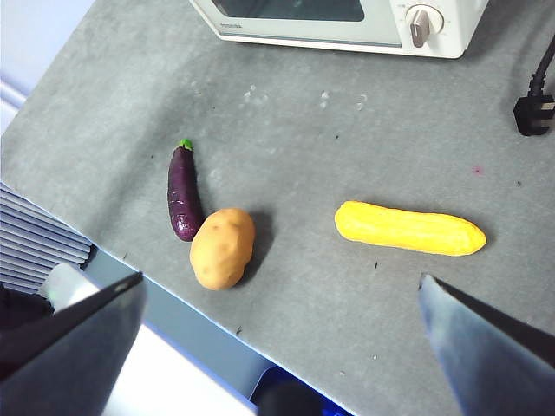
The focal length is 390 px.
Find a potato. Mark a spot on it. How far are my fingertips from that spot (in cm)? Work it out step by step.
Where the fingertips would meet: pixel (284, 282), depth ≈ 13.4 cm
Potato: pixel (220, 255), depth ≈ 40.9 cm
Ahead = object depth - fingertip depth = 40.9 - 13.4 = 27.5 cm
Right of the fingertips ≈ -6.7 cm
Down from the fingertips ≈ 2.5 cm
Total distance = sqrt(ahead^2 + right^2 + down^2) = sqrt(27.5^2 + (-6.7)^2 + 2.5^2) = 28.4 cm
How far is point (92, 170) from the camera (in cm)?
65.6
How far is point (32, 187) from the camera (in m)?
0.717
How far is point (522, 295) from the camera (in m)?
0.321
